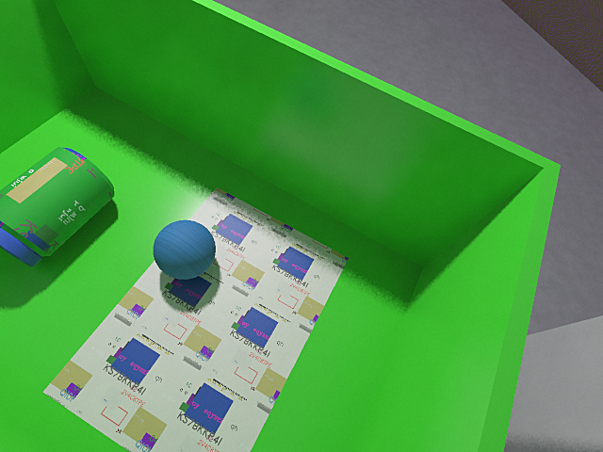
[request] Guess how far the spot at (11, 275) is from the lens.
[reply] About 15.2 inches.
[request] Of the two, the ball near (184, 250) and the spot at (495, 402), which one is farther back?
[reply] The ball near (184, 250).
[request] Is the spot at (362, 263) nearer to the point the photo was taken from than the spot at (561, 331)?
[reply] Yep.
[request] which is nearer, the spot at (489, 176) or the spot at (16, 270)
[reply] The spot at (489, 176).
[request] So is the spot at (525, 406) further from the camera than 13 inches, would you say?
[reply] Yep.
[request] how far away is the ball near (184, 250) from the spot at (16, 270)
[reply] About 8.3 inches.
